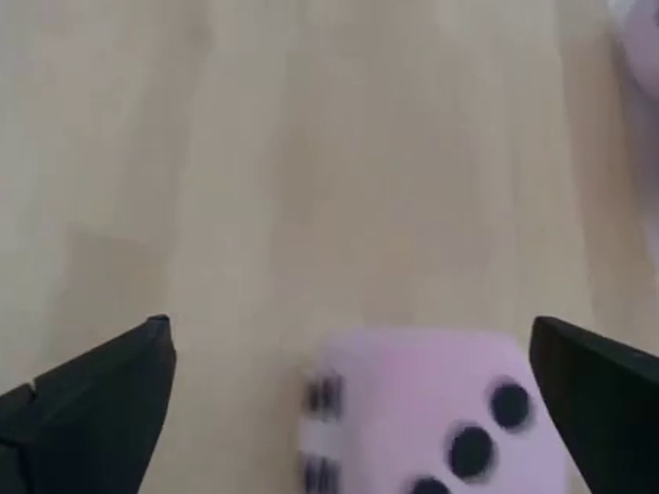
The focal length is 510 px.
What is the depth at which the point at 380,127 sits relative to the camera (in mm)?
295

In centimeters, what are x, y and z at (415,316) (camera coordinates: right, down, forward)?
(4.3, 3.5, 26.2)

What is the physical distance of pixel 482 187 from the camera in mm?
300

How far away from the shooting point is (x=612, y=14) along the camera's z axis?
38.5cm

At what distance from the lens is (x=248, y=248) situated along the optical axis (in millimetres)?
250

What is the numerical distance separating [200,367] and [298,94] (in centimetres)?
15.8

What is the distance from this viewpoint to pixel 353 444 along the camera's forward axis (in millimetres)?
161

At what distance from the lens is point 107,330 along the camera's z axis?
0.220m

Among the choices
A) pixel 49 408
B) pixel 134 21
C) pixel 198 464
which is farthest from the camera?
pixel 134 21

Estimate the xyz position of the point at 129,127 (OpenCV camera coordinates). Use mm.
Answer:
(-101, -60, 254)

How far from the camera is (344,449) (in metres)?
0.164

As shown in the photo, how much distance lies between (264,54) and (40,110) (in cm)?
12.2

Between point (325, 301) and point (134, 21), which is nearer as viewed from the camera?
point (325, 301)

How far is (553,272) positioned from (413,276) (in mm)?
87

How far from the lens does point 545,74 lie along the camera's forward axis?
346mm

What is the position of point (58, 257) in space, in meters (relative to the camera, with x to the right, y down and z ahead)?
(-0.122, 0.005, 0.224)

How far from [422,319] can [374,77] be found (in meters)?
0.146

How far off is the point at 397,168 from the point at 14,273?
19.8 centimetres

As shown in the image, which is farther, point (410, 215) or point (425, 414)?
point (410, 215)

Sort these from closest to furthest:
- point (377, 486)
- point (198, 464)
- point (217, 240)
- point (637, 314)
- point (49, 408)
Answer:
point (49, 408)
point (377, 486)
point (198, 464)
point (217, 240)
point (637, 314)

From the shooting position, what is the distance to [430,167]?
295 mm

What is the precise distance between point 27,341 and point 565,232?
28.8 cm
